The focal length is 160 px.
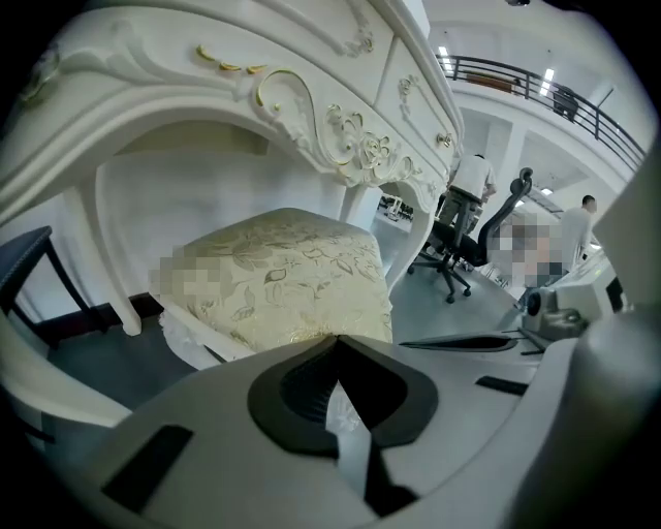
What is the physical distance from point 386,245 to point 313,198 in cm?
122.4

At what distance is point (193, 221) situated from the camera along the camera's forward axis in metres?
0.370

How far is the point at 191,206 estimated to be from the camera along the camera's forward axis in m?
0.343

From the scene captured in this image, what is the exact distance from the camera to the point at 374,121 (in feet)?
0.433

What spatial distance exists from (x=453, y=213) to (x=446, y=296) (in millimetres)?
662

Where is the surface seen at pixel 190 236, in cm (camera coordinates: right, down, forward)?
(-44.4, -7.8, 38.3)

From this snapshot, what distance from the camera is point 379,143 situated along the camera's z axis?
151 mm

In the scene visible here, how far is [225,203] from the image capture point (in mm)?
415

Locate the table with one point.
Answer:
[259, 94]

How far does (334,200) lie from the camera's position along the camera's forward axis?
0.752m

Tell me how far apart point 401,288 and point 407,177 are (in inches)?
35.09

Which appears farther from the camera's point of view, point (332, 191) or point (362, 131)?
point (332, 191)

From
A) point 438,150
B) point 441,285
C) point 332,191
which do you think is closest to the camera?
point 438,150

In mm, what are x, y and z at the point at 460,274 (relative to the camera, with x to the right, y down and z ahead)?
(1527, 159, 1576)

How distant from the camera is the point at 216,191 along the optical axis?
1.234 feet

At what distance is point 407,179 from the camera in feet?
0.784

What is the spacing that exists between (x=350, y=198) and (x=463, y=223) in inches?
31.94

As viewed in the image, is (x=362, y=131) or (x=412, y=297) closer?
(x=362, y=131)
